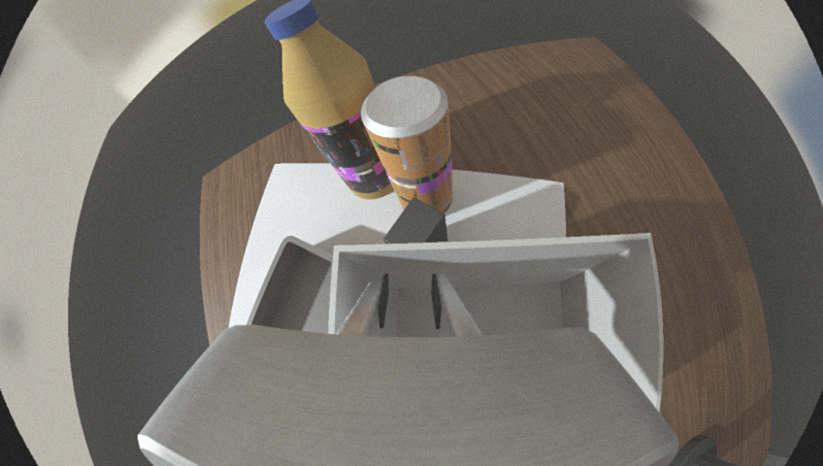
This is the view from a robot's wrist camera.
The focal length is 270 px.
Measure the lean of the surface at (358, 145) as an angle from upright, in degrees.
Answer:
0
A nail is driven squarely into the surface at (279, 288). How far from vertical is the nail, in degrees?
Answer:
90
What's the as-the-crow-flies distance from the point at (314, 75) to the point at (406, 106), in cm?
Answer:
5.9
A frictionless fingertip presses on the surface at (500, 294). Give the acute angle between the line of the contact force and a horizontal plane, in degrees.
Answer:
90
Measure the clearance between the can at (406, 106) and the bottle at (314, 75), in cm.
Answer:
0.7
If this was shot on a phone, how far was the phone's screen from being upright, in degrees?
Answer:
69
